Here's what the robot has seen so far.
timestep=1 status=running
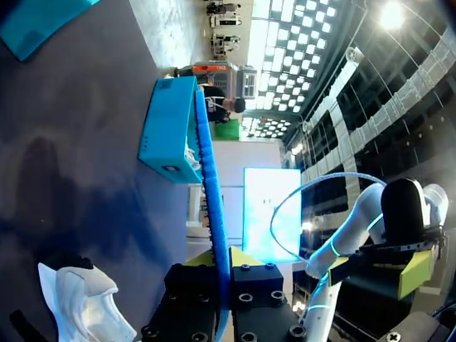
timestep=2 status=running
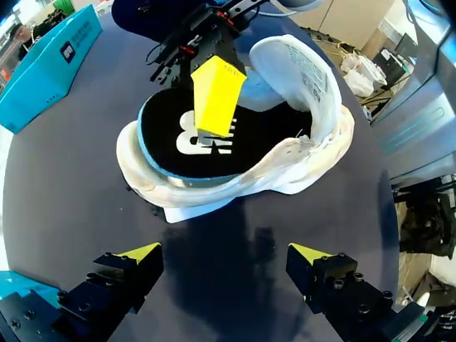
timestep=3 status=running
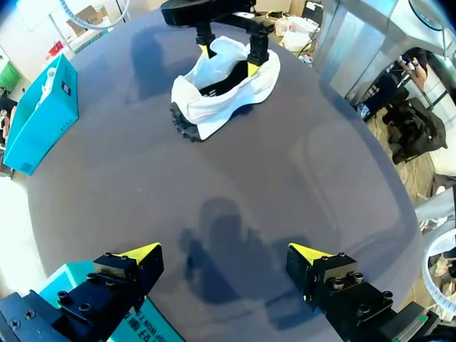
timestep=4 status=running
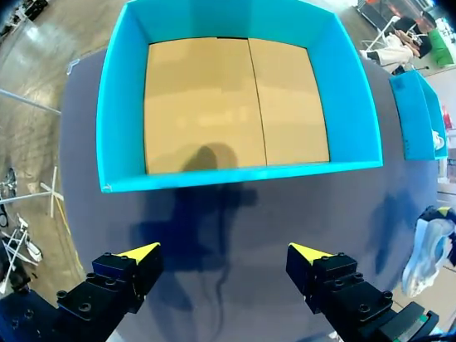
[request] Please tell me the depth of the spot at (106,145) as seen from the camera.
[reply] approx. 16 cm
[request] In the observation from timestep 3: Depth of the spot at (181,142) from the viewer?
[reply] approx. 32 cm
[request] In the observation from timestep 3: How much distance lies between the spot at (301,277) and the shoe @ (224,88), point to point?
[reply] approx. 33 cm
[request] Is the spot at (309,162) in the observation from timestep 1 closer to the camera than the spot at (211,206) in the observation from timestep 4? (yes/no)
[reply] no
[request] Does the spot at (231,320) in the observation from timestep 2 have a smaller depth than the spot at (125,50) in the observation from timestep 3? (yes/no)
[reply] yes
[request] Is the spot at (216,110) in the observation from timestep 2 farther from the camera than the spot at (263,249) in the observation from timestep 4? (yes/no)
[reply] no
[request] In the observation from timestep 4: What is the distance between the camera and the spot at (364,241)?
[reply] approx. 35 cm
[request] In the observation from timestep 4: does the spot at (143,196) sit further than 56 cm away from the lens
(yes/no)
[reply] no
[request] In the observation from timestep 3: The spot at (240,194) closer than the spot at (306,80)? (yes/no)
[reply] yes
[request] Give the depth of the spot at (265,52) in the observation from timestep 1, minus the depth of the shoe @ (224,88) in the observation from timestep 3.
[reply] 559 cm
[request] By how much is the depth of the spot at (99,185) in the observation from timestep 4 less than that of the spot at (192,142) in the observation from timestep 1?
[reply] 58 cm
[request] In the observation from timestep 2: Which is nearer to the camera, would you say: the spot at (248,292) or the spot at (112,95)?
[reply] the spot at (248,292)
